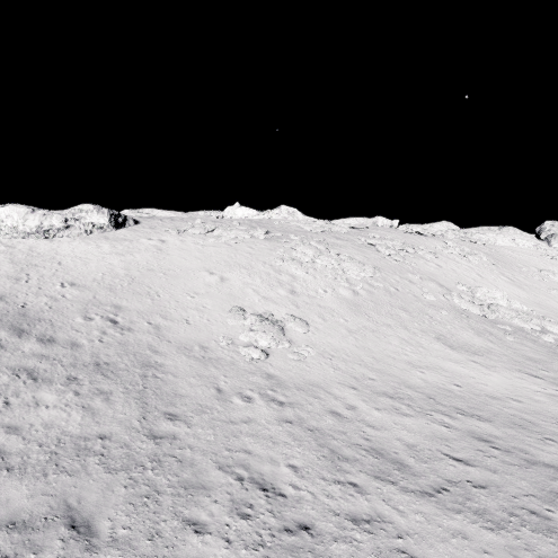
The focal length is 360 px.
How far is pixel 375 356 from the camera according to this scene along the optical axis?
18073mm

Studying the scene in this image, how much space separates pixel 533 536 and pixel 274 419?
7217 millimetres

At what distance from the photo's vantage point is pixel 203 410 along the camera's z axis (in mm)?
11689

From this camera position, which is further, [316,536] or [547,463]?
[547,463]

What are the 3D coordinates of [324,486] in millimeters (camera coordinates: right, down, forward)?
(1157, 5344, 9149)

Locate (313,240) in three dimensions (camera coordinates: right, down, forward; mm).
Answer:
(3326, -3610, 34555)

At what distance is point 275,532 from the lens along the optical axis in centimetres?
756

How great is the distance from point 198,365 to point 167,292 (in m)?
7.82

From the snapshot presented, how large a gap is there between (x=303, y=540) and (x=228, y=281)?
692 inches

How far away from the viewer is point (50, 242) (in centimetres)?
2713

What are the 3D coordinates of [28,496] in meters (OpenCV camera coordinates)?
(-5.31, 4.62, 7.51)

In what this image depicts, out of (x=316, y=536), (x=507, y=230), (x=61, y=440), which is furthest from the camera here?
(x=507, y=230)

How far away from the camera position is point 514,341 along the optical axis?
23280 millimetres

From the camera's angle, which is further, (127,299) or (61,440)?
(127,299)

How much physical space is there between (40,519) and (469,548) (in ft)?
29.8

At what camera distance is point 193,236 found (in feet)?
105

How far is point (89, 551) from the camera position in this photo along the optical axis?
6.53 meters

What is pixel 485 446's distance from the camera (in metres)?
12.0

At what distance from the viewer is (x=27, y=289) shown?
1858 centimetres

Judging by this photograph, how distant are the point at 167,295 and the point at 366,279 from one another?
14.7m

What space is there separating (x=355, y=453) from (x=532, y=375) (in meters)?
13.6

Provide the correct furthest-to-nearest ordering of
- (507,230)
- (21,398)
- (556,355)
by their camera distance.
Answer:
(507,230) > (556,355) > (21,398)

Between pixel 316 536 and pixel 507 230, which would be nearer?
pixel 316 536
